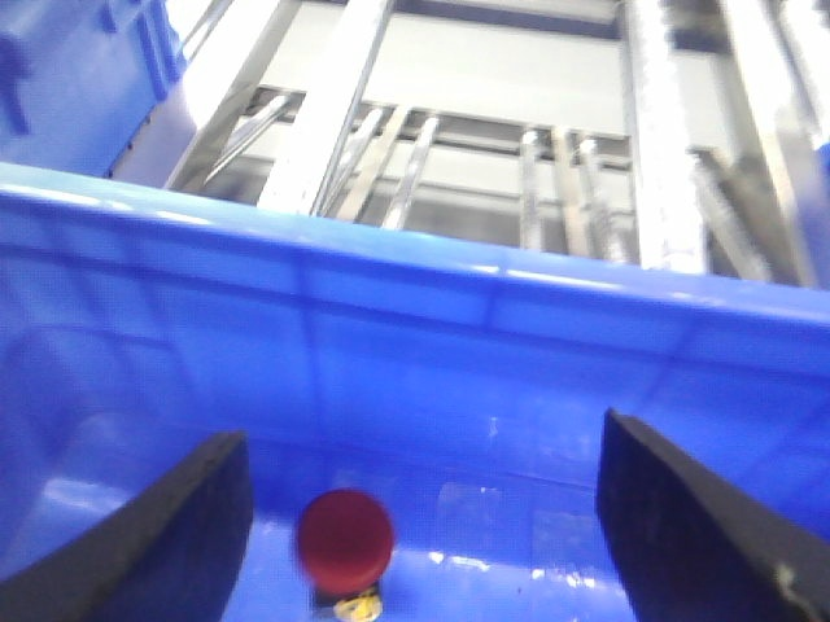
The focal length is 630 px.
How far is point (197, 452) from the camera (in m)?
0.103
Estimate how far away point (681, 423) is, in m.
0.255
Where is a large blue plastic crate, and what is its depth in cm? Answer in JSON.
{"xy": [428, 372], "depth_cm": 25.7}
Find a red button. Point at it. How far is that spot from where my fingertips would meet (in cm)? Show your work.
Where the fingertips would meet: pixel (423, 469), depth ≈ 11.7 cm
Red button: pixel (344, 534), depth ≈ 24.3 cm
Ahead = object depth - fingertip depth = 24.3 - 11.7 = 12.6 cm
Right of the fingertips ≈ -2.9 cm
Down from the fingertips ≈ 5.8 cm
Distance = √(ahead² + right² + down²) = √(12.6² + (-2.9)² + 5.8²) = 14.2 cm
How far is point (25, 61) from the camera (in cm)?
32.6
